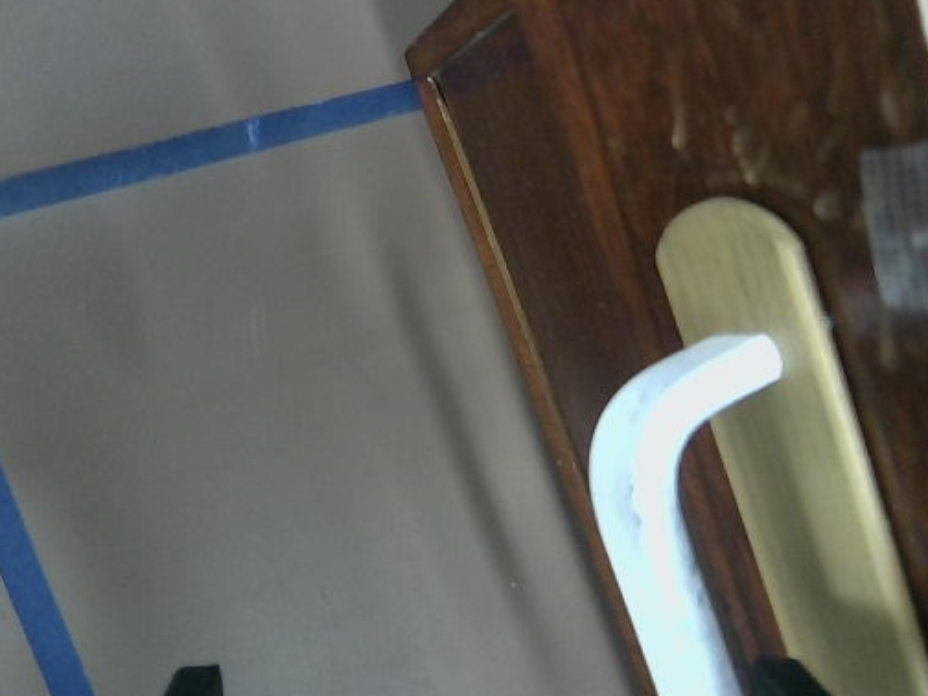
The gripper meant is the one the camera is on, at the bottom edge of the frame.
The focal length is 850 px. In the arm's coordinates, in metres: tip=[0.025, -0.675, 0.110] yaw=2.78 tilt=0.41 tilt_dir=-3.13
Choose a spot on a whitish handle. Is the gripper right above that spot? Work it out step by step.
Whitish handle: pixel (656, 536)
Where the gripper would land: (322, 574)
Gap right in the picture ≈ 0.014 m
Gap up in the picture ≈ 0.031 m
Picture right, in the arm's axes = (cos(yaw), sin(yaw)) = (cos(2.78), sin(2.78)) = (-0.935, 0.354)
Picture up, in the arm's axes = (-sin(yaw), cos(yaw)) = (-0.354, -0.935)
Move = gap right · picture right + gap up · picture up = 0.014 · (-0.935, 0.354) + 0.031 · (-0.354, -0.935) = (-0.024, -0.024) m
New position = tip + move = (0.025, -0.675) + (-0.024, -0.024) = (0.001, -0.699) m
Distance to move = √((-0.024)² + (-0.024)²) = 0.034 m
Lined up (within 0.02 m)? 0.034 ≥ 0.02, so no
